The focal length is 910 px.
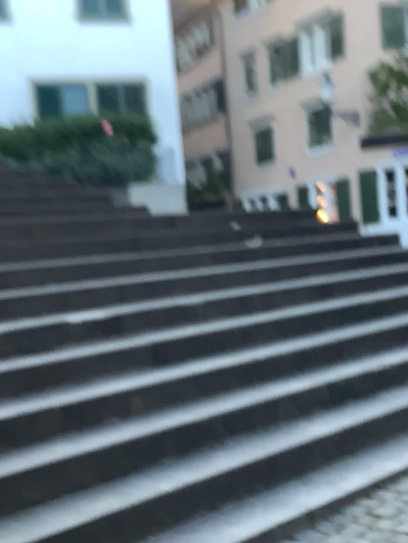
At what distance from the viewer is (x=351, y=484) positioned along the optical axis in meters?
3.96

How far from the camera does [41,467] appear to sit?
3.62 metres

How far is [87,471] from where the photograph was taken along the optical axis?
146 inches

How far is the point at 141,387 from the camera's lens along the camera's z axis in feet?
14.7

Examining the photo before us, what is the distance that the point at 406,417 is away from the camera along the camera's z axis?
4926 mm

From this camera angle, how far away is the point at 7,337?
4736mm

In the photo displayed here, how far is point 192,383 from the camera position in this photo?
15.5ft

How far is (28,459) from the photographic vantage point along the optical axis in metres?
3.58
